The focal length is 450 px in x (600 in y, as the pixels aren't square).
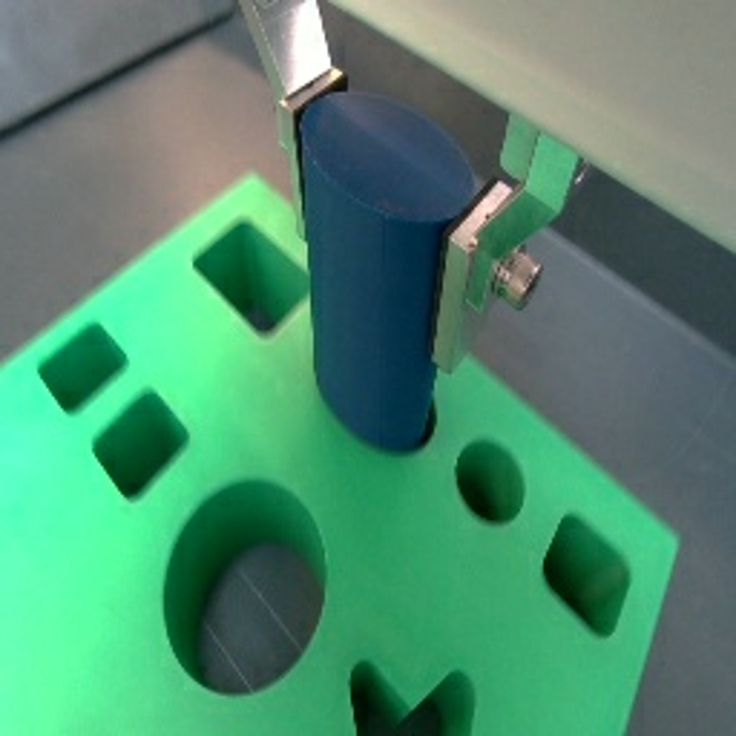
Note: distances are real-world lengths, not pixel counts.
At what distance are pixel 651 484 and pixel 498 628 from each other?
13.6 cm

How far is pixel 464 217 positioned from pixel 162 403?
130 millimetres

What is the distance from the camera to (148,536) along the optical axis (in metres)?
0.152

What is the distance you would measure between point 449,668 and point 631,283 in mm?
242

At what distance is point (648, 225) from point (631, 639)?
0.200 m

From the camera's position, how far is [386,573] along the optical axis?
0.499 feet

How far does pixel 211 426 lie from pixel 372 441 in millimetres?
62

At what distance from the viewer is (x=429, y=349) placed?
147 mm

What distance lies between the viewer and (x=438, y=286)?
130 mm

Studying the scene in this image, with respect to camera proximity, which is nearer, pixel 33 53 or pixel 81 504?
pixel 81 504

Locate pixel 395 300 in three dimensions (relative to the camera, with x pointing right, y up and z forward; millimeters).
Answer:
(10, 15, 131)

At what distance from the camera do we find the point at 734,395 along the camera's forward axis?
0.260 metres

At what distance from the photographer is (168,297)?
0.657 feet

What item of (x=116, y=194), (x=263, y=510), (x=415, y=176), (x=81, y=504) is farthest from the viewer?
(x=116, y=194)

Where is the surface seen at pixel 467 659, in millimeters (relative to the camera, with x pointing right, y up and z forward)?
(34, -70, 142)

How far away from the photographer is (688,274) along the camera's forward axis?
0.878 ft

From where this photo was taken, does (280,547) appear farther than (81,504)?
Yes

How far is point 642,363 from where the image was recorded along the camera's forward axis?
26.6 centimetres

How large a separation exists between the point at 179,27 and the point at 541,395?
381 mm

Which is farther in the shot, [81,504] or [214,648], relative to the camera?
[214,648]

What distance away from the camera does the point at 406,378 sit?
0.151m

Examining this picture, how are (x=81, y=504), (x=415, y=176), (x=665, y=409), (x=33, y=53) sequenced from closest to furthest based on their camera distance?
(x=415, y=176) < (x=81, y=504) < (x=665, y=409) < (x=33, y=53)

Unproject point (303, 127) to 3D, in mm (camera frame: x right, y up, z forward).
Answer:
(-16, 51, 128)
